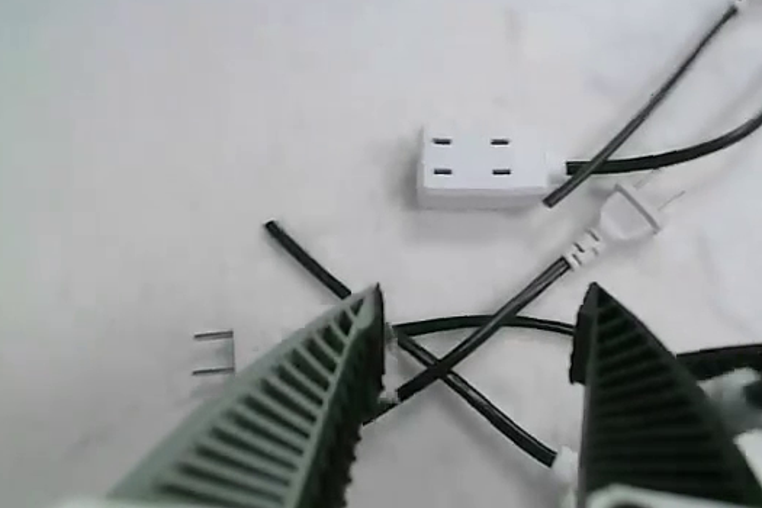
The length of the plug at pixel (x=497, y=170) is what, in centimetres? Approximately 6.0 cm
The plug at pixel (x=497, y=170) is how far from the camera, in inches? Approximately 10.0 in
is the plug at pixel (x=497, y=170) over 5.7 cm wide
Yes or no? No
